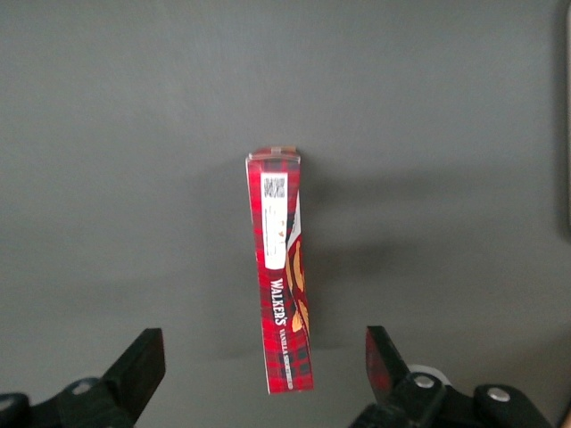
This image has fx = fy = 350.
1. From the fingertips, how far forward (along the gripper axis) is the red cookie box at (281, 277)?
Estimated 10.3 cm.
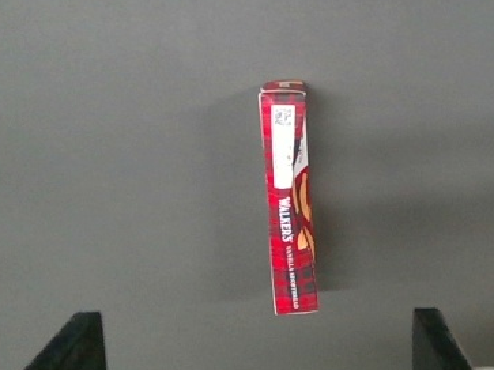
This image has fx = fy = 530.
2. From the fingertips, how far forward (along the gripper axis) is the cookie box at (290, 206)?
Estimated 30.0 cm.
